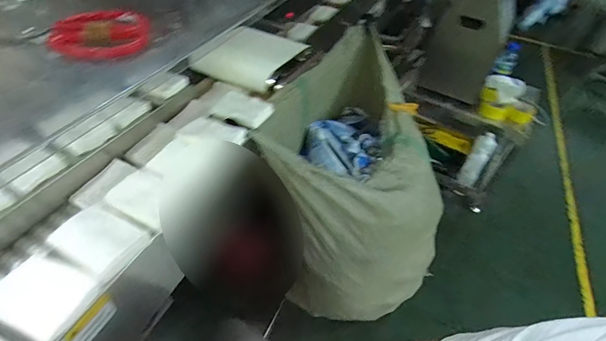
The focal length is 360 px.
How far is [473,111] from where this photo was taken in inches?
61.69

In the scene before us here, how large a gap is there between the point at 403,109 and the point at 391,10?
1.175m

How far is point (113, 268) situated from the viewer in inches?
17.20

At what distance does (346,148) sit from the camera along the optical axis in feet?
3.318

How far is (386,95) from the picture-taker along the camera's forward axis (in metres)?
1.062

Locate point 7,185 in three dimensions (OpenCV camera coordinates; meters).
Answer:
(-0.413, 0.021, 0.500)

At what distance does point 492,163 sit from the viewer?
5.973ft

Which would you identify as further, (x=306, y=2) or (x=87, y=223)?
(x=306, y=2)

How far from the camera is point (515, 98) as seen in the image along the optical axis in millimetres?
1484

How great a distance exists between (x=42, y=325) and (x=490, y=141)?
1882 millimetres

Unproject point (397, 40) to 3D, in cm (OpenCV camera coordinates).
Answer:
(56.4, -77.5, 214.1)

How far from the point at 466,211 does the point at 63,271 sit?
6.091ft

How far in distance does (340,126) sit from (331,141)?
0.295 ft

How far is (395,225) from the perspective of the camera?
0.875 meters

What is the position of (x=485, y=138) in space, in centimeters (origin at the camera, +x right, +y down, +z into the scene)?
(90.9, -16.0, 177.8)

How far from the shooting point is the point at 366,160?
978 millimetres

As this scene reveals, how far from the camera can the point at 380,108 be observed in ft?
3.576

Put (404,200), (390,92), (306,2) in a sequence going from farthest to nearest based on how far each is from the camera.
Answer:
(306,2), (390,92), (404,200)

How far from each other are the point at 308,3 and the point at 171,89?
2.792ft

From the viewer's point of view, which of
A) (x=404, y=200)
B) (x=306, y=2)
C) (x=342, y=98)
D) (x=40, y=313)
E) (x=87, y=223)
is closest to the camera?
(x=40, y=313)

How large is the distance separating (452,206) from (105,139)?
1.732 meters

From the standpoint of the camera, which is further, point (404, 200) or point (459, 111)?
point (459, 111)

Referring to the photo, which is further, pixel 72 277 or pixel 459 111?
pixel 459 111
